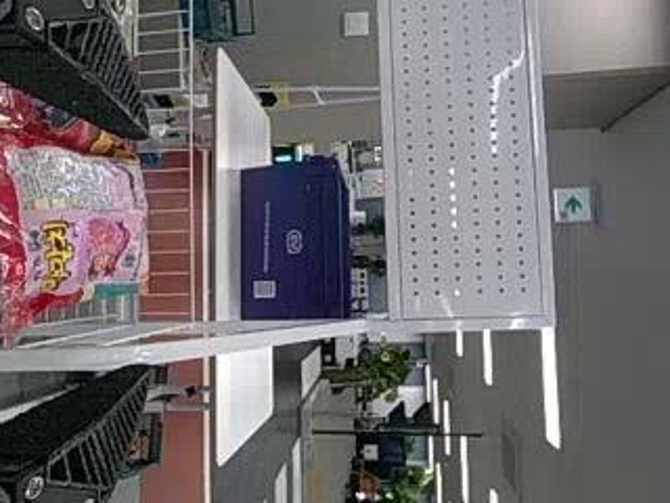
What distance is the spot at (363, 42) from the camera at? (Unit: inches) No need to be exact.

~90 inches

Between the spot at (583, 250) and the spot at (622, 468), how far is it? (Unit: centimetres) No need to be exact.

~137 centimetres

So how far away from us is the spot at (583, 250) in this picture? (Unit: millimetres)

~3149 millimetres

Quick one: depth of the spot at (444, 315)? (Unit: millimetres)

~539 millimetres

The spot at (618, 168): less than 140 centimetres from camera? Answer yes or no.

no

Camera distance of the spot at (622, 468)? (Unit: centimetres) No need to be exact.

~270 centimetres

